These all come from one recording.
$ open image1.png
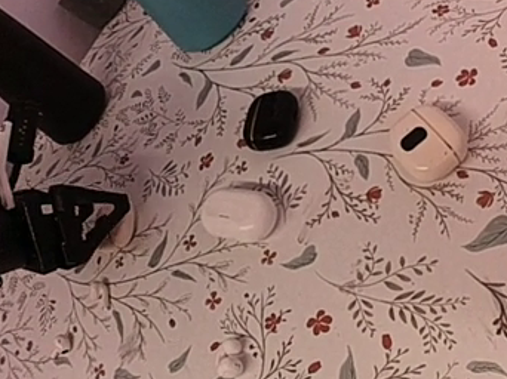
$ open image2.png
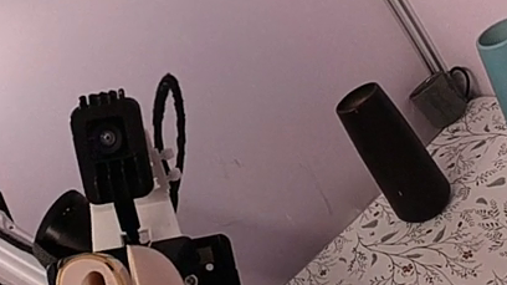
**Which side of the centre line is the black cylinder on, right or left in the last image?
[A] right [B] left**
[A]

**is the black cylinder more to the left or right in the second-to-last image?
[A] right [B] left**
[B]

